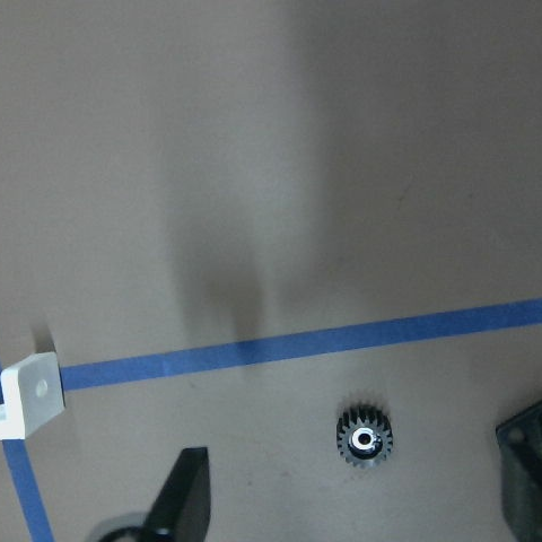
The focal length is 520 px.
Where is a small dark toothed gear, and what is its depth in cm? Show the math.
Position in the image: (363, 426)
Opposite edges: (364, 404), (364, 468)
Apparent span = 468 - 404 = 64 px
Actual span ≈ 2.5 cm
Distance from the camera = focal length · actual span / apparent span = 520 · 2.5 / 64 = 20.3 cm
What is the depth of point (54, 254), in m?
0.199
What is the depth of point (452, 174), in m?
0.188
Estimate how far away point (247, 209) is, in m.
0.193
